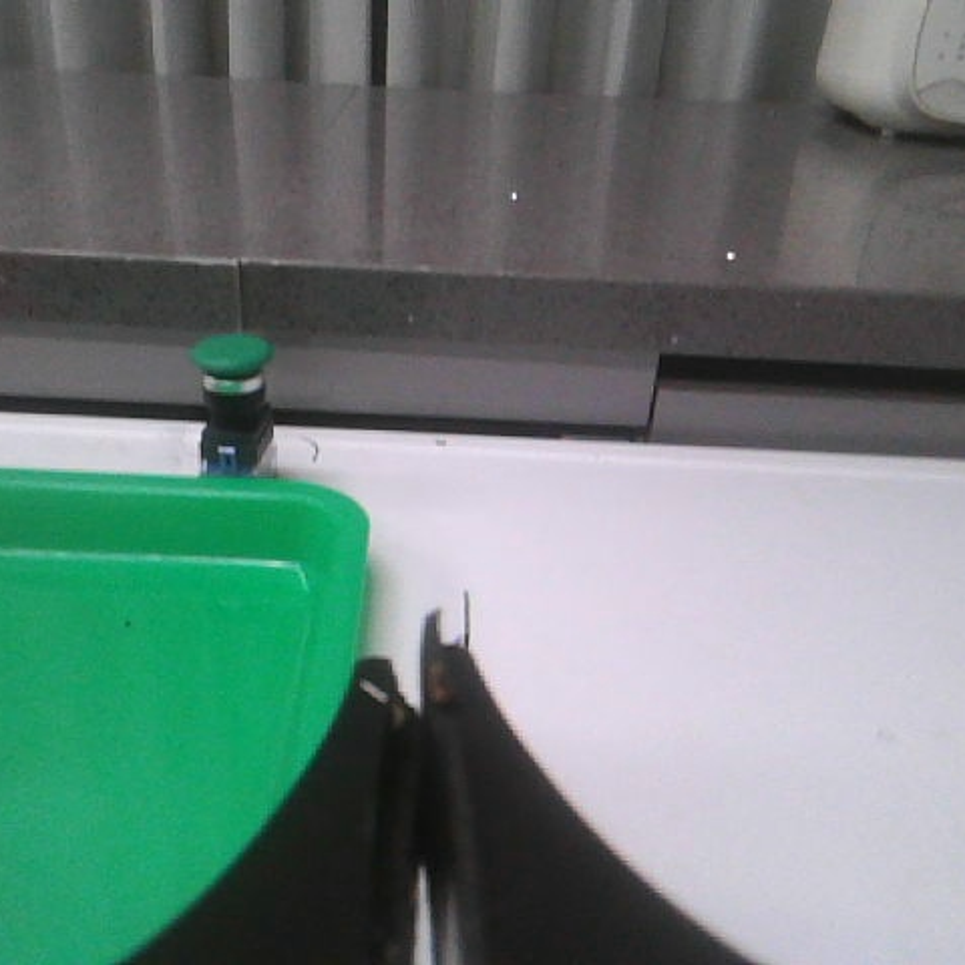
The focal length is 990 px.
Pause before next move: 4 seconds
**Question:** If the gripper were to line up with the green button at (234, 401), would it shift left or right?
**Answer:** left

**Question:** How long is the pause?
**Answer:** 4 seconds

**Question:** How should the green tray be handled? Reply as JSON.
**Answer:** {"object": "green tray", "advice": "Grip it by the raised rim and keep it level when lifting."}

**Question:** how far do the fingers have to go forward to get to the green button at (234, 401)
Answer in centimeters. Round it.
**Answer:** 34cm

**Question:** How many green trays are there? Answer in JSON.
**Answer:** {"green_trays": 1}

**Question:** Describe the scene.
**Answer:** A dark two-fingered gripper points over a white surface, with a green tray on the left. Behind the tray is a green mushroom-shaped button on a black base. Further back are a shiny grey counter, a pale appliance at the right and a pleated grey backdrop.

